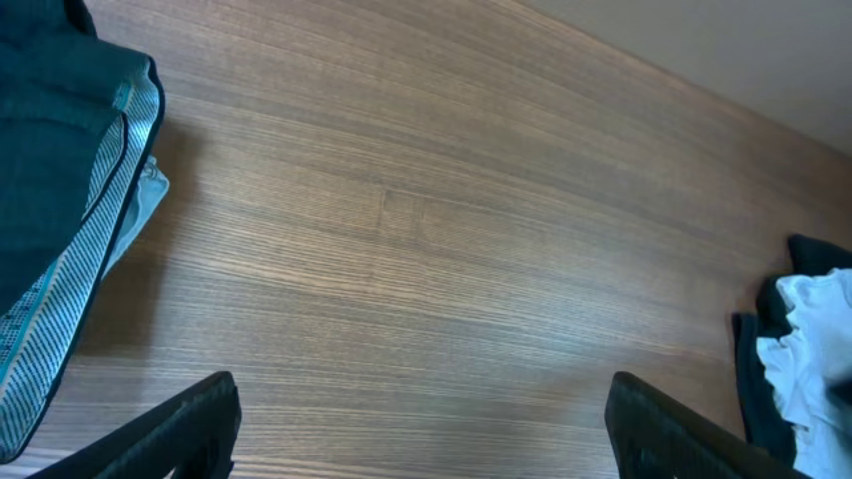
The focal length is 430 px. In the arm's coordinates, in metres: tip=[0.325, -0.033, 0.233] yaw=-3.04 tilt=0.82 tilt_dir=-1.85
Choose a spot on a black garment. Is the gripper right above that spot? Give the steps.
Black garment: at (63, 68)
Spot straight below the gripper: (299, 376)
Error right in the image ≈ -0.153 m
Error up in the image ≈ 0.166 m
Image right, in the arm's axes = (cos(yaw), sin(yaw)) = (cos(-3.04), sin(-3.04)) = (-0.995, -0.101)
Image up, in the arm's axes = (-sin(yaw), cos(yaw)) = (0.101, -0.995)
Move = error right · image right + error up · image up = -0.153 · (-0.995, -0.101) + 0.166 · (0.101, -0.995) = (0.169, -0.150) m
Target = tip + move = (0.325, -0.033) + (0.169, -0.150) = (0.494, -0.183) m
Length of the move = √(0.169² + (-0.150)²) = 0.226 m
Lined up (within 0.02 m)? 0.226 ≥ 0.02, so no
